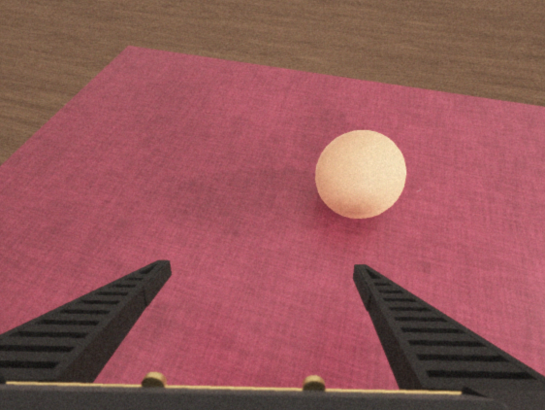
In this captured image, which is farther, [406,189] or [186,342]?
[406,189]

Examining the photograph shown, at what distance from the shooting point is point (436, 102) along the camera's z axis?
247 millimetres

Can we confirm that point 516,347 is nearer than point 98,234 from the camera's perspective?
Yes

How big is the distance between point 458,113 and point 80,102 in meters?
0.36

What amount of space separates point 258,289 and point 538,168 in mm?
236

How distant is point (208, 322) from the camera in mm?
157

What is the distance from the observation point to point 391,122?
0.774 feet

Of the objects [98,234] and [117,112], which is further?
[117,112]

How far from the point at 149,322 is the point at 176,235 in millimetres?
57

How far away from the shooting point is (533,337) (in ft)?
0.46

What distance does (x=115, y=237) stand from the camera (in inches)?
7.56

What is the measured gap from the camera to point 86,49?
1.95 meters

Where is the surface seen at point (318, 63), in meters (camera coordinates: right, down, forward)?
(0.298, -0.898, 1.706)

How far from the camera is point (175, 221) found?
0.643ft

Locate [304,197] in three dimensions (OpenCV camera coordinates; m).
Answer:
(0.025, -0.005, 0.199)

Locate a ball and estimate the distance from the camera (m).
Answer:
[361,174], 0.145 m

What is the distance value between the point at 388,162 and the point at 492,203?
0.11m

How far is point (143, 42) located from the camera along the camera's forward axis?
196.2 centimetres
